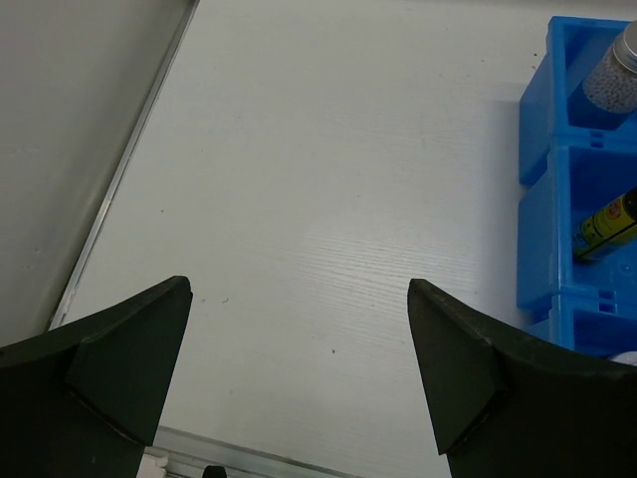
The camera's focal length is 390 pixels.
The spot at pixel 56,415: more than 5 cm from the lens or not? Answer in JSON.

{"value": true}

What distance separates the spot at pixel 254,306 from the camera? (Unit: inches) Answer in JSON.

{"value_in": 17.2}

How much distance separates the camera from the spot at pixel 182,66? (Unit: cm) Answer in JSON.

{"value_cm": 56.7}

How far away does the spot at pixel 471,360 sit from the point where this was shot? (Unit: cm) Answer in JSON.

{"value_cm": 8.9}

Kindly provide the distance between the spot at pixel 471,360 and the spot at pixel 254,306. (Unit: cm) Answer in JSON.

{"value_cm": 36.5}

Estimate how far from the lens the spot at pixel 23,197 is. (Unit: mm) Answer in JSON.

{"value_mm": 429}

